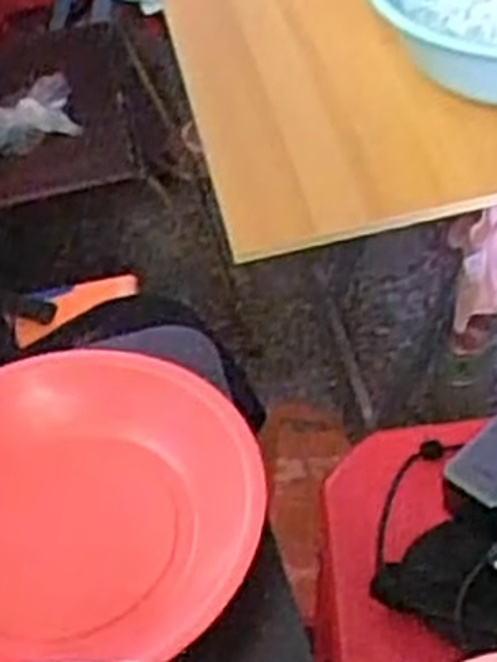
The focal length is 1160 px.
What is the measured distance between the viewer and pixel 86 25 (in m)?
2.08

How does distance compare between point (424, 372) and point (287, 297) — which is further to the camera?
point (287, 297)

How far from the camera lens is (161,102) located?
7.931ft

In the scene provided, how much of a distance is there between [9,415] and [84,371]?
4.4 cm

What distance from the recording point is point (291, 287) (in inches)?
71.35

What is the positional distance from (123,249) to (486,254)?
82.1 cm

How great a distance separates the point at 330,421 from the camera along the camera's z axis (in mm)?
1559

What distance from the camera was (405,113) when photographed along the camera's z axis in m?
1.31

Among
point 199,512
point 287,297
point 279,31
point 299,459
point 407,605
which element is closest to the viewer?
point 199,512

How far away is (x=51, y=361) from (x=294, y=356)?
4.013ft

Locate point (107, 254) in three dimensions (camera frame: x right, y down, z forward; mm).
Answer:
(-232, -125, 1933)

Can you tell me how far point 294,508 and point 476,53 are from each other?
571 millimetres

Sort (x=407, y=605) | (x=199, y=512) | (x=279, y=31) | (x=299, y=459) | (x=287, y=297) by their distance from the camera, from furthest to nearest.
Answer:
(x=287, y=297), (x=299, y=459), (x=279, y=31), (x=407, y=605), (x=199, y=512)

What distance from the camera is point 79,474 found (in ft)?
1.91

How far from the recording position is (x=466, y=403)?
1.59m

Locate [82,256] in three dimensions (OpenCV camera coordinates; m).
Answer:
(-0.265, -0.119, 1.881)

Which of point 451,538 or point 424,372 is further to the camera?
point 424,372

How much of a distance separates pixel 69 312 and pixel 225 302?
83.3cm

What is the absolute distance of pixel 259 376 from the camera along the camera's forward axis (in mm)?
1793

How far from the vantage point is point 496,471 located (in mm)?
862

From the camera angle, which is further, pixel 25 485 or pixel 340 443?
pixel 340 443

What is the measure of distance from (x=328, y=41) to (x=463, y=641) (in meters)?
0.73

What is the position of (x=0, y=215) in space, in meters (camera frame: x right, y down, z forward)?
(-0.326, -0.152, 1.554)
